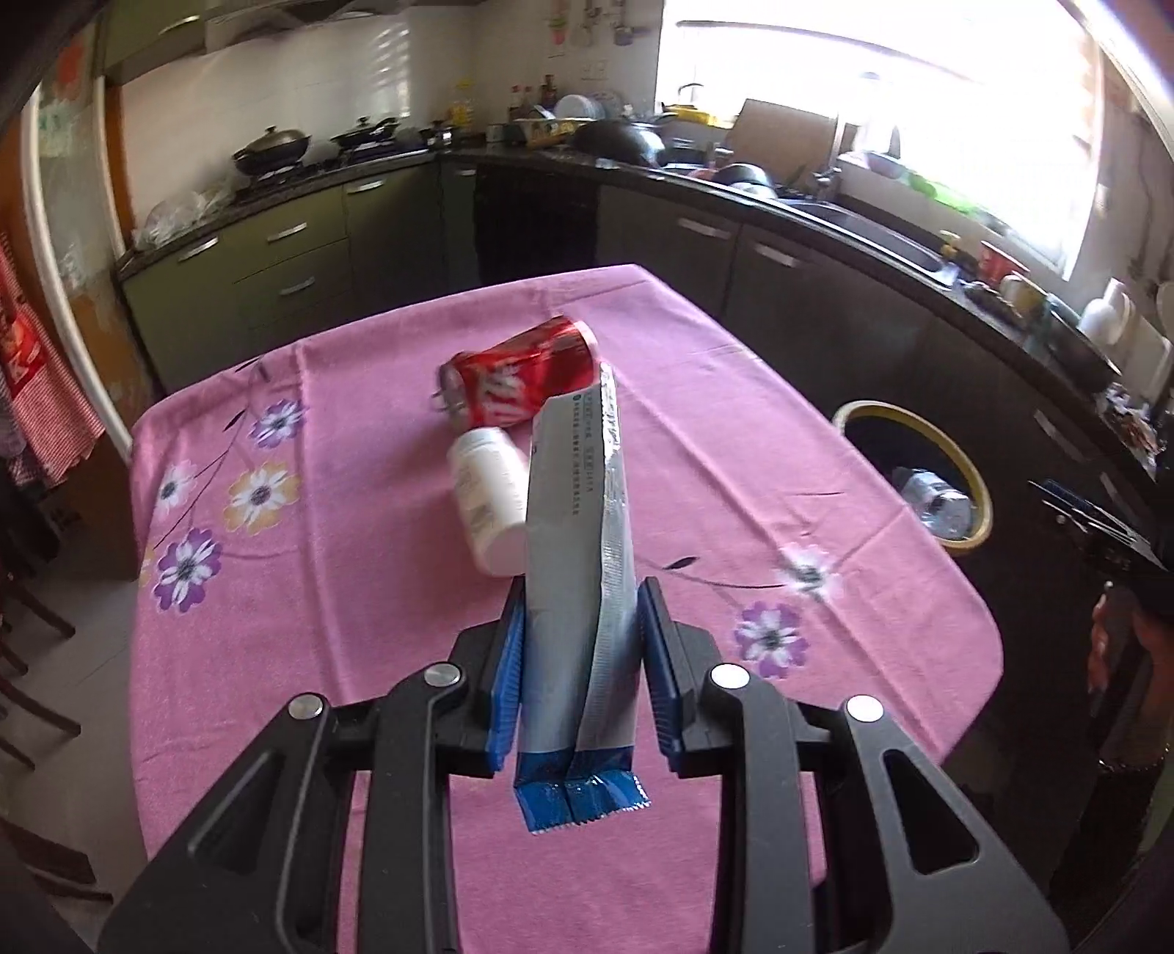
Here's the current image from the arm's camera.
Q1. What's the camera depth reading for the white bottle near (491, 475)? I need it in centimeters. Round it.
A1. ~23 centimeters

Q2. Would a ruler show the white-and-blue wrapper as wider than 1.2 centimeters? Yes or no?
A2. yes

Q3. Checking: how far is the crushed red can from my camera right now? I need it in centimeters. Round it.
A3. ~28 centimeters

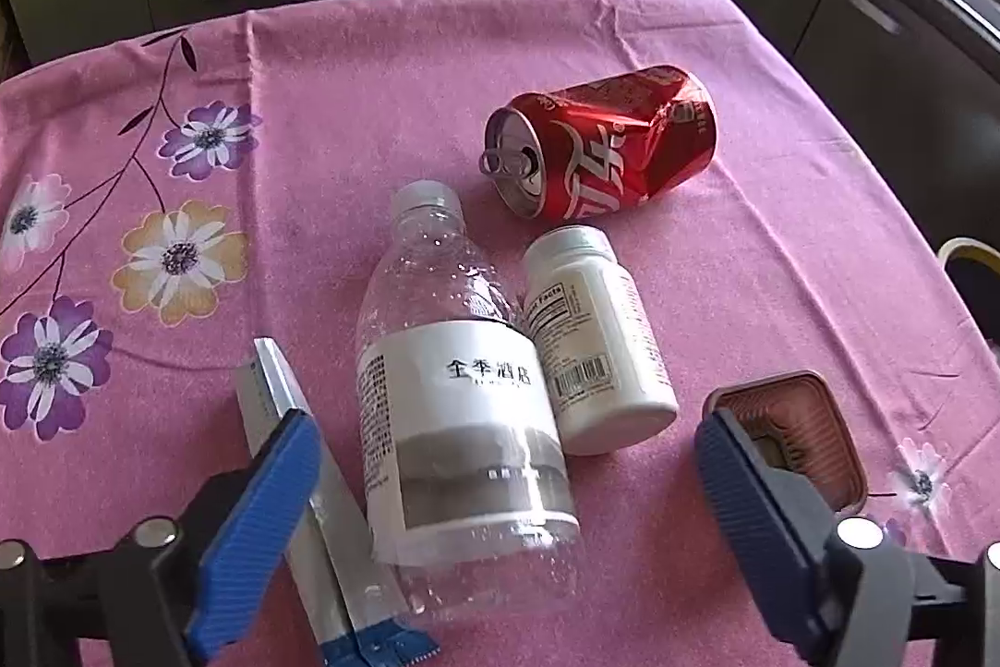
Q4. What's the camera depth reading for the bottle near (468, 498)? I need it in centimeters. Round it.
A4. ~14 centimeters

Q5. Would a ruler show the bottle near (468, 498) as wider than 3 centimeters? Yes or no?
A5. yes

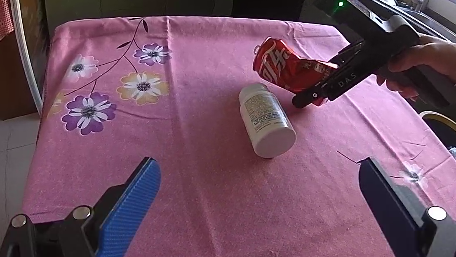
Q6. What's the camera depth reading for the white bottle? I need it in centimeters. Round it.
A6. ~24 centimeters

Q7. Would a ruler show the white bottle as wider than 9 centimeters? Yes or no?
A7. no

